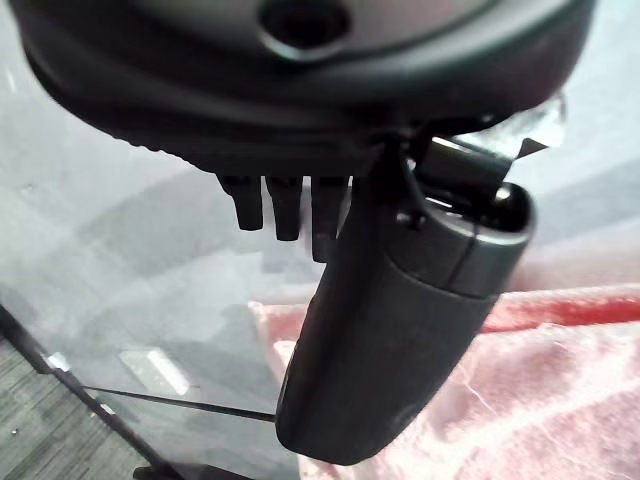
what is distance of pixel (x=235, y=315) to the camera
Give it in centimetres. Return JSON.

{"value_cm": 26.2}

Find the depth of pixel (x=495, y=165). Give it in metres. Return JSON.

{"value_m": 0.052}

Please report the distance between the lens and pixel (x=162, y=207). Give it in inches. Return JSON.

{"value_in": 8.8}

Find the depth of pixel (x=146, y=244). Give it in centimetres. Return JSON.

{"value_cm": 25.6}

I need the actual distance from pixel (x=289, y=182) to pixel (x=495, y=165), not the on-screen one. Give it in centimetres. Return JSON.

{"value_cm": 8.3}

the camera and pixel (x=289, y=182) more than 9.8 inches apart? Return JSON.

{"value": false}

